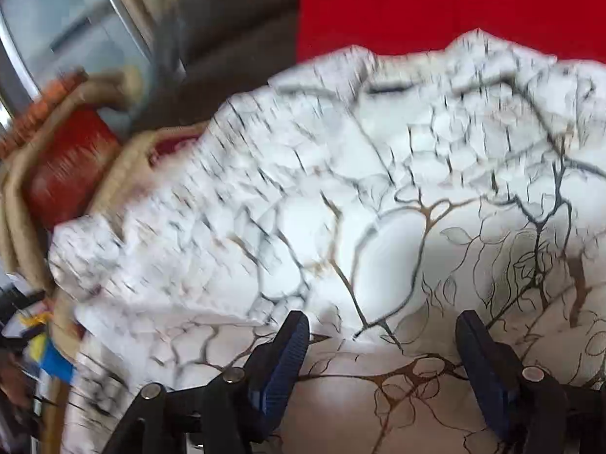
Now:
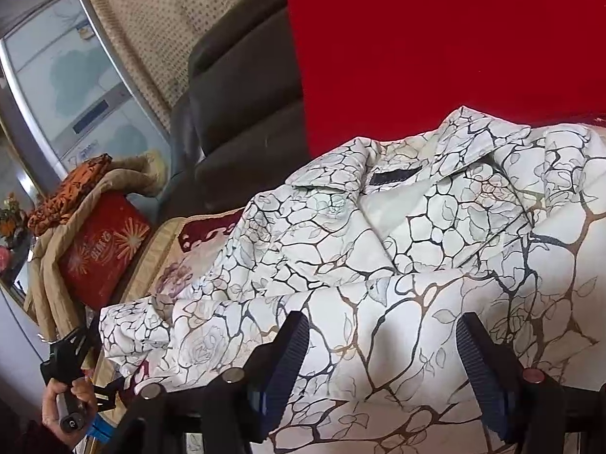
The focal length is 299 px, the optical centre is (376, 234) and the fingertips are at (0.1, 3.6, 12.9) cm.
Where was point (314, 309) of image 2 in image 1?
[285, 217]
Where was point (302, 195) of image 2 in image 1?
[285, 97]
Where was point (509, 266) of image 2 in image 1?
[537, 192]
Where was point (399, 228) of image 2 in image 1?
[397, 136]
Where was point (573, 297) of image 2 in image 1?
out of view
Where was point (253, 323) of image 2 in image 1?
[212, 229]
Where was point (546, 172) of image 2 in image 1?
[580, 99]
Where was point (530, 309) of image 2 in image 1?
[564, 244]
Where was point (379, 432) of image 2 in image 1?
[376, 370]
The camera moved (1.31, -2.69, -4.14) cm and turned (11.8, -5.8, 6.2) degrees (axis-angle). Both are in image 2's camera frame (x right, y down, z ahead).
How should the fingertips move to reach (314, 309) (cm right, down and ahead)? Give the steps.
Match in image 1: (285, 217)
Lens distortion: too large to triangulate
Estimated depth ≈ 20.1 cm
Right of the camera ≈ -4.3 cm
Down from the camera ≈ 5.2 cm
From the fingertips = (right, down, depth) - fingertips = (-4.3, 5.2, 20.1) - (0.1, 3.6, 12.9) = (-4.4, 1.6, 7.2) cm
Would closing now pinch that exact spot? no
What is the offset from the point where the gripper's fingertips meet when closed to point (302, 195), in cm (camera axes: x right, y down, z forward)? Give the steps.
Match in image 1: (285, 97)
Lens distortion: too large to triangulate
Estimated depth ≈ 36.3 cm
Right of the camera ≈ -9.3 cm
Down from the camera ≈ -4.8 cm
From the fingertips = (right, down, depth) - fingertips = (-9.3, -4.8, 36.3) - (0.1, 3.6, 12.9) = (-9.4, -8.4, 23.4) cm
Would closing now pinch that exact spot? no
